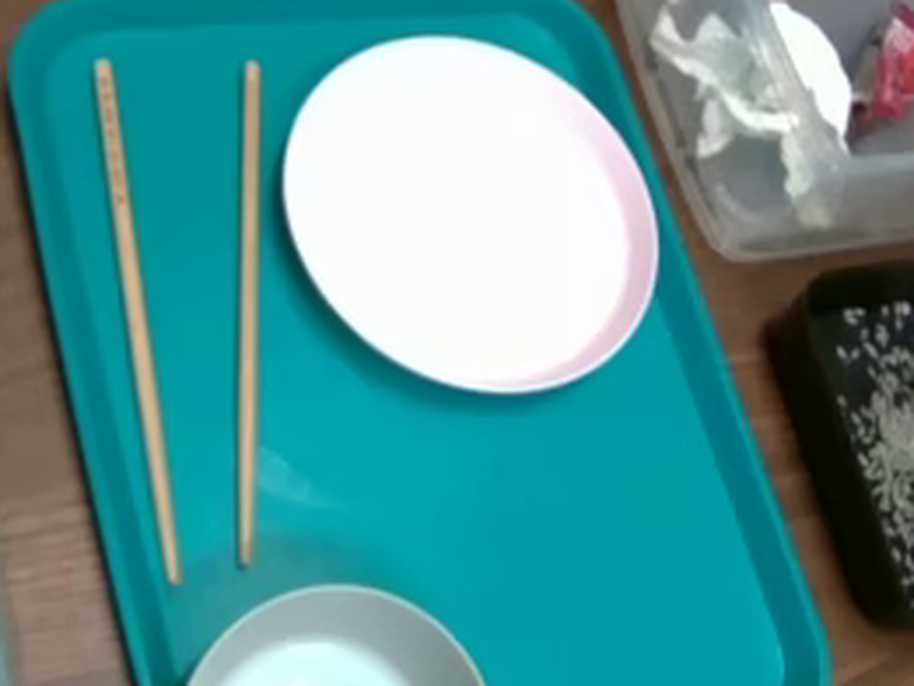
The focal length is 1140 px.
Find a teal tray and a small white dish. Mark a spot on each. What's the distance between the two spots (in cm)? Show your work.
Teal tray: pixel (562, 516), depth ≈ 52.0 cm
Small white dish: pixel (467, 187), depth ≈ 55.5 cm
Offset across the image ≈ 16.3 cm
Depth offset = 55.5 - 52.0 = 3.5 cm
Total distance = sqrt(offset across the image^2 + depth offset^2) = sqrt(16.3^2 + 3.5^2) = 16.7 cm
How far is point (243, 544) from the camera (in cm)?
46.5
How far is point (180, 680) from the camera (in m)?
0.441
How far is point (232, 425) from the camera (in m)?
0.483
